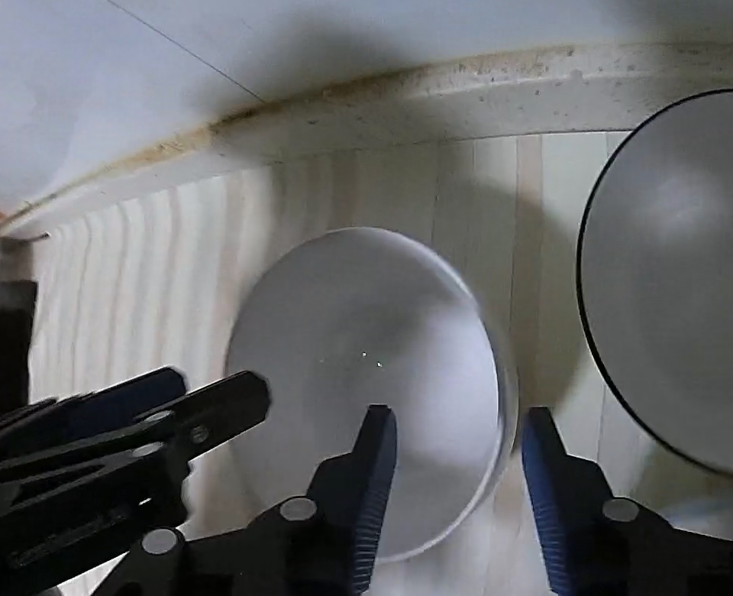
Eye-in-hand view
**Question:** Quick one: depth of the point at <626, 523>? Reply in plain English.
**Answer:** From the look of it, the point at <626, 523> is 6.6 centimeters from the camera.

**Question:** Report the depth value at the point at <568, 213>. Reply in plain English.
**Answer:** The camera is separated from the point at <568, 213> by 17.1 centimeters.

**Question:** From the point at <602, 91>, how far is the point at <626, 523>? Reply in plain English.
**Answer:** Measured point to point, the point at <602, 91> and the point at <626, 523> are 13.9 centimeters apart.

